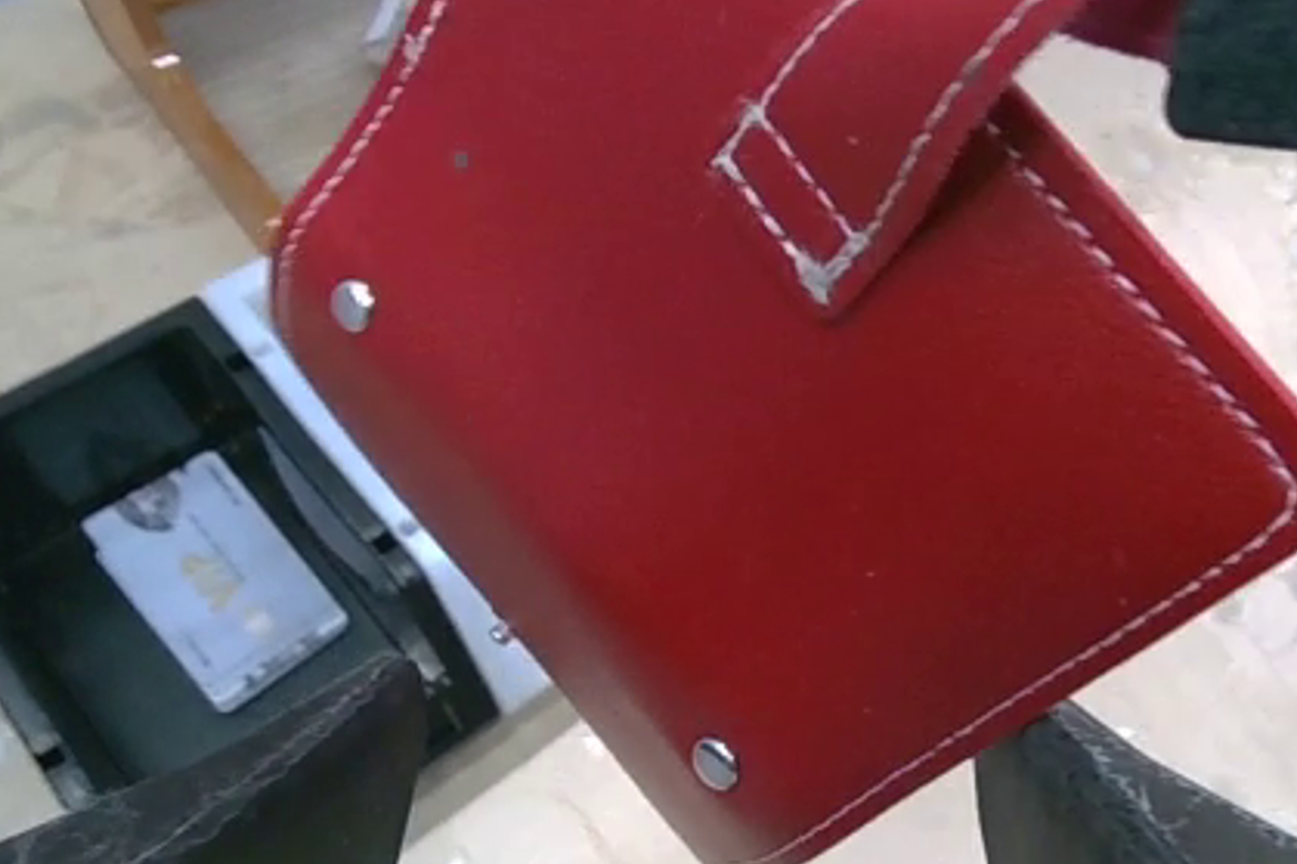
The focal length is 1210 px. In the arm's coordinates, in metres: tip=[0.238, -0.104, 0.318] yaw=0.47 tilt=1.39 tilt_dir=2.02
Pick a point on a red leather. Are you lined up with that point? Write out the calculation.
Red leather: pixel (775, 366)
Spot straight below the gripper: (701, 689)
Gap right in the image ~ 0.002 m
Gap up in the image ~ 0.011 m
Image right, in the arm's axes = (cos(yaw), sin(yaw)) = (cos(0.47), sin(0.47)) = (0.892, 0.453)
Image up, in the arm's axes = (-sin(yaw), cos(yaw)) = (-0.453, 0.892)
Move = gap right * image right + gap up * image up = 0.002 * (0.892, 0.453) + 0.011 * (-0.453, 0.892) = (-0.003, 0.011) m
Goal = tip + move = (0.238, -0.104) + (-0.003, 0.011) = (0.235, -0.093) m
Length of the move = sqrt((-0.003)**2 + 0.011**2) = 0.011 m
Lined up (within 0.02 m)? 0.011 < 0.02, so yes
